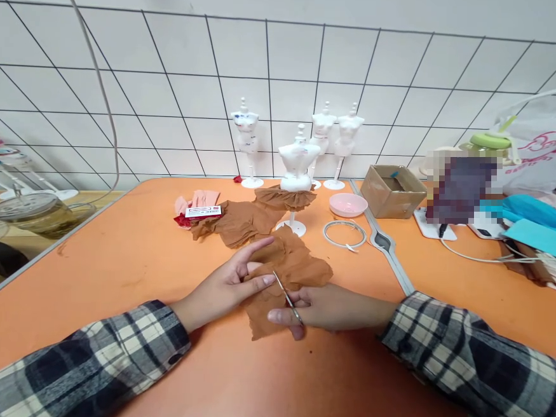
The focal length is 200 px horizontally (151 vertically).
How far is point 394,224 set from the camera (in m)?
0.42

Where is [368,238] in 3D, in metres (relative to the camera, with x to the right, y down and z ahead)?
(0.184, 0.080, 0.386)

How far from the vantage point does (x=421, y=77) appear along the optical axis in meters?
0.37

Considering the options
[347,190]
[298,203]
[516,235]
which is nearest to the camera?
[298,203]

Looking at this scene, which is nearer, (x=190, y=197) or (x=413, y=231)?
(x=413, y=231)

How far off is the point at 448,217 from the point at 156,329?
49.7 cm

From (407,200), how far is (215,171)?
514 millimetres

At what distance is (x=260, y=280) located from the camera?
10.28 inches

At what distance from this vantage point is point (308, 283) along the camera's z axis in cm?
23.6

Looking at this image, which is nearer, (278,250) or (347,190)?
(278,250)

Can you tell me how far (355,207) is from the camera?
457mm

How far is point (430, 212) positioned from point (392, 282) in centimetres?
19.1

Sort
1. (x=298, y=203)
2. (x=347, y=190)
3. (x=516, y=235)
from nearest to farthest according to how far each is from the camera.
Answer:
(x=298, y=203)
(x=516, y=235)
(x=347, y=190)

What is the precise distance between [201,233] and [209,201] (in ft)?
0.45

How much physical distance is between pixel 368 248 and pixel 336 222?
0.312 feet

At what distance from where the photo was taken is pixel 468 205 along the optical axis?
0.35 m

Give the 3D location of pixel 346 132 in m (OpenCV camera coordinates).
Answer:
(0.148, -0.216, 0.412)

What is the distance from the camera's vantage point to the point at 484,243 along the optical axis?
1.203 feet

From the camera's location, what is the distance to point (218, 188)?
1.814ft

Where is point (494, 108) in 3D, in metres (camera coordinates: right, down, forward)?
(0.503, -0.309, 0.402)

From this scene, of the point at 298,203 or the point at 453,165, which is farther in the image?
the point at 453,165

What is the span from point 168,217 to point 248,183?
22.4cm

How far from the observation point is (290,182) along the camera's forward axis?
29.3 centimetres
